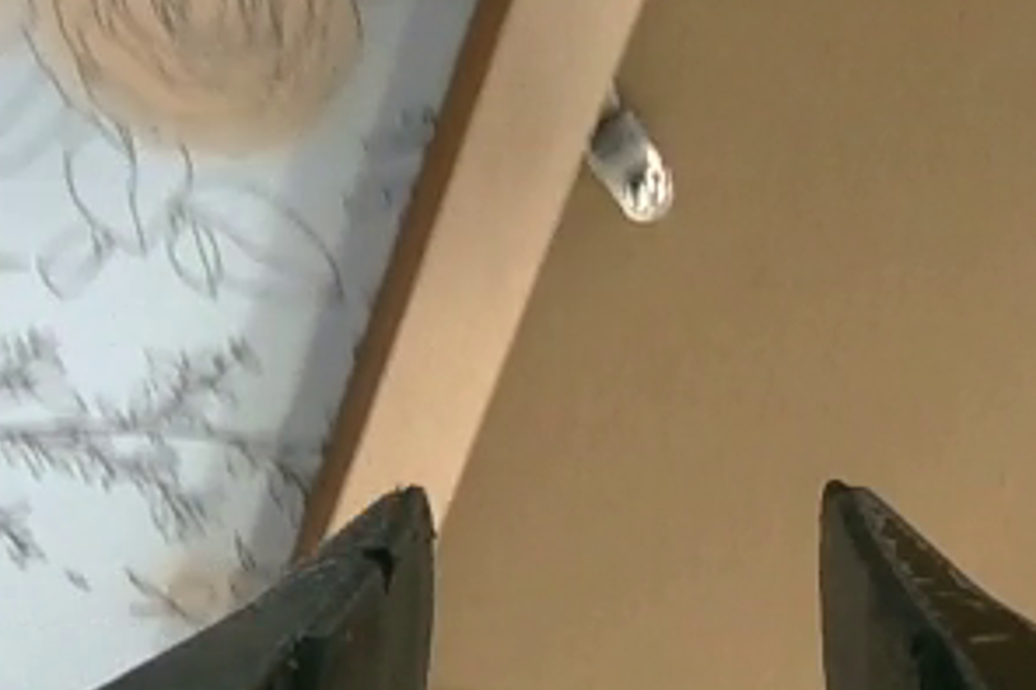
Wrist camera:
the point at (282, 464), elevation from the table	0.0 cm
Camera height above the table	17.8 cm
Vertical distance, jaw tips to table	6.0 cm
